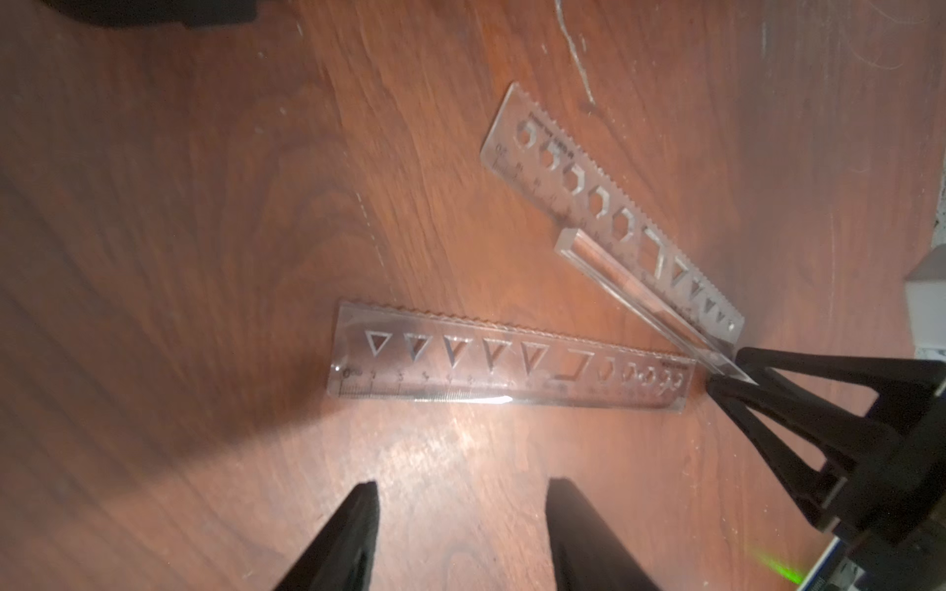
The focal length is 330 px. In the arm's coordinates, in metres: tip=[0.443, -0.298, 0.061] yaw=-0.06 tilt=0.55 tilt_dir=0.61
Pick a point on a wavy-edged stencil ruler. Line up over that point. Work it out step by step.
Wavy-edged stencil ruler: at (405, 355)
Going straight down, the gripper lands at: (422, 421)
Offset right in the image ≈ -0.006 m
Offset up in the image ≈ 0.027 m
Image right, in the arm's axes = (cos(yaw), sin(yaw)) = (cos(-0.06), sin(-0.06)) = (0.998, -0.060)
Image up, in the arm's axes = (-sin(yaw), cos(yaw)) = (0.060, 0.998)
Move = offset right * image right + offset up * image up = -0.006 * (0.998, -0.060) + 0.027 * (0.060, 0.998) = (-0.004, 0.027) m
Target = tip + move = (0.443, -0.298) + (-0.004, 0.027) = (0.439, -0.271) m
Length of the move = sqrt((-0.004)^2 + 0.027^2) = 0.027 m
Lined up before moving (within 0.02 m)? 0.027 >= 0.02, so no
